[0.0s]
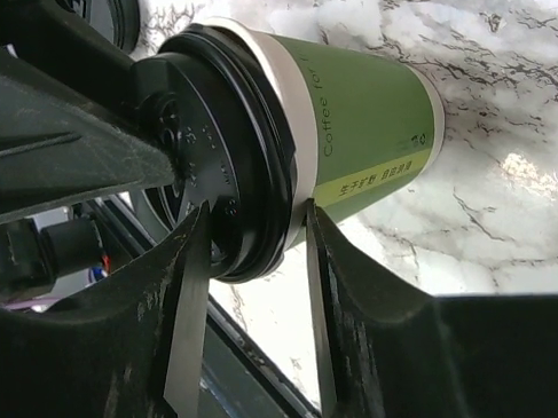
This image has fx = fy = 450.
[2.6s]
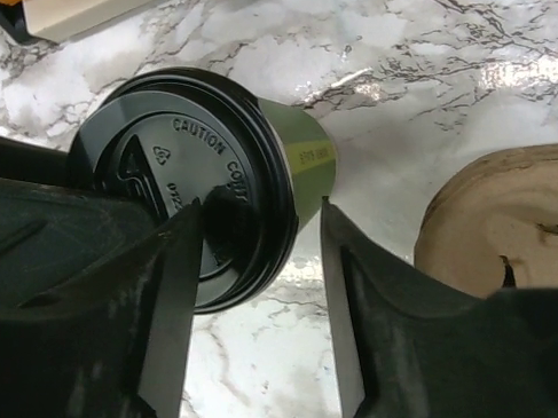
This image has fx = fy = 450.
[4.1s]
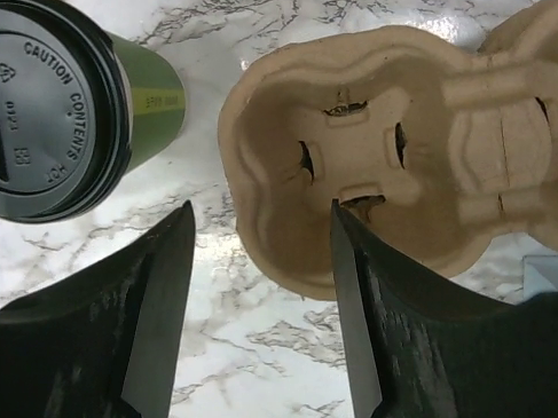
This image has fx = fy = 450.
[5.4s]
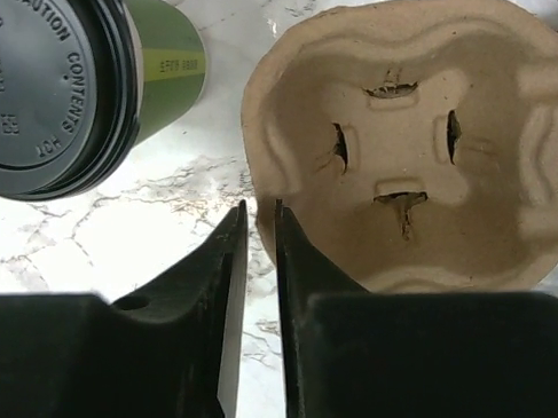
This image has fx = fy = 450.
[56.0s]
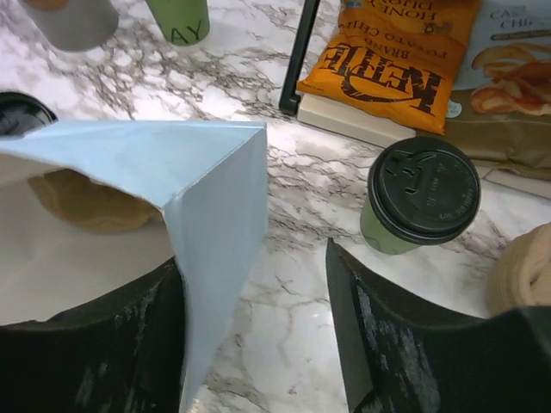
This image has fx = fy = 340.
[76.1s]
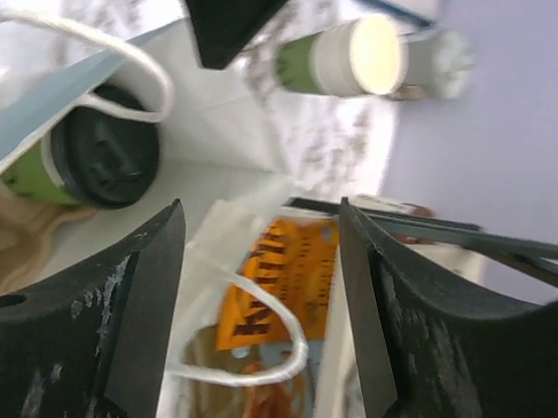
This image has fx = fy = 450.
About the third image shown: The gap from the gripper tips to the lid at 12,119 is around 9.9 centimetres.
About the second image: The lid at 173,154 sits 3.6 centimetres from the gripper's fingertips.
